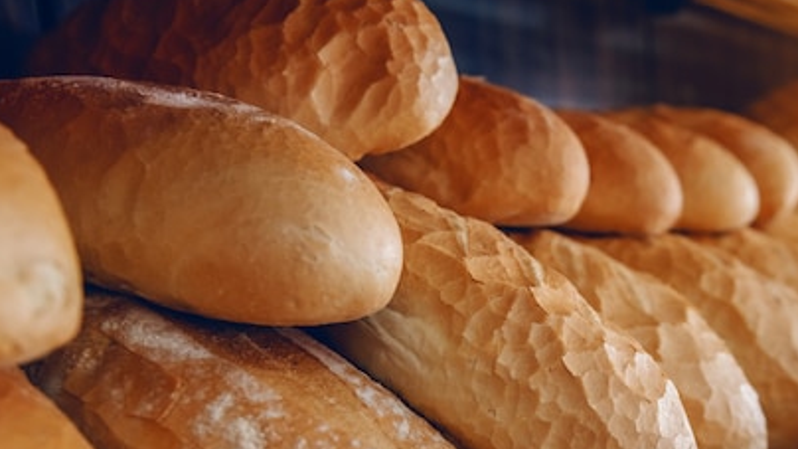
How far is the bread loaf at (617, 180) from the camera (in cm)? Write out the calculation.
Edges: (566, 223), (676, 223)
Real span ≈ 11.3 cm
Span in the image = 676 - 566 = 110 px
Focal length ≈ 970 px
Depth = focal length · real span / span in the image = 970 · 11.3 / 110 = 99.6 cm
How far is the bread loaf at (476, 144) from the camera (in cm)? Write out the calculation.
Edges: (361, 160), (589, 183)
Real span ≈ 19.3 cm
Span in the image = √((589 - 361)² + (183 - 160)²) = 229 px
Depth = focal length · real span / span in the image = 970 · 19.3 / 229 = 81.8 cm
